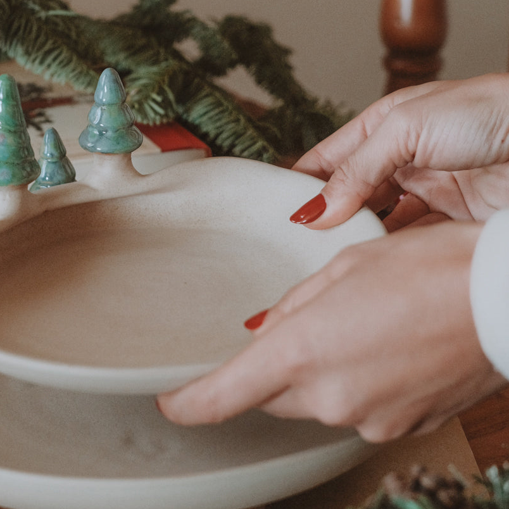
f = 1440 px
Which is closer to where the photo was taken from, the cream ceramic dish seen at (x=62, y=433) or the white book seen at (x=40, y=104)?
I'd say the cream ceramic dish.
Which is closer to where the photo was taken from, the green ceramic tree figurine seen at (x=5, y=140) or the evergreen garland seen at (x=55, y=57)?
I'd say the green ceramic tree figurine.
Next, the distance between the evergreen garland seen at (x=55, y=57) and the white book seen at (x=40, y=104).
Straight line: 5.6 centimetres.
